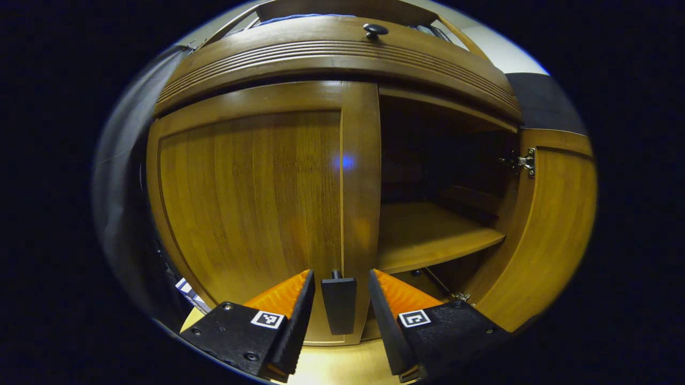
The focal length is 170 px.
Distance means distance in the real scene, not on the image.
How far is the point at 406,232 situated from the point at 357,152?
18.4 cm

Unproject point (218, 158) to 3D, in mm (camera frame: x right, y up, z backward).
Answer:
(-106, 35, -115)

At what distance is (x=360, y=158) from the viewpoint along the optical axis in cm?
12.8

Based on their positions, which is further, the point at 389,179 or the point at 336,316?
the point at 389,179

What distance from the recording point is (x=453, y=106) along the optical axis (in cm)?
12.5

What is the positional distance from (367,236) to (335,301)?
78 mm

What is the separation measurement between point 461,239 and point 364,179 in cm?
20.0

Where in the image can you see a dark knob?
(375, 29)

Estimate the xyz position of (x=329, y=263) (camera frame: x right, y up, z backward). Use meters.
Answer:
(-0.012, -0.075, -0.152)

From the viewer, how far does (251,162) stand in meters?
0.121

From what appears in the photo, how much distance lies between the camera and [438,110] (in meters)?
0.145

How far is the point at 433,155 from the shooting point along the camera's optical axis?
0.386 metres

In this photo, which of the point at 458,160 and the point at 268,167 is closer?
the point at 268,167

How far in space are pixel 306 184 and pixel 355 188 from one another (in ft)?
0.126

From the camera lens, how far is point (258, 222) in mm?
135

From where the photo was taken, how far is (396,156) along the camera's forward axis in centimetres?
41.3

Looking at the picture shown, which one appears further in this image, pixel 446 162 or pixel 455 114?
pixel 446 162

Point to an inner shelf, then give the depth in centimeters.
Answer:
(428, 235), 23.1 centimeters

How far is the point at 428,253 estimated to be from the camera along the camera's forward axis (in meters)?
0.183

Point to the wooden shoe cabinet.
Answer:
[321,53]
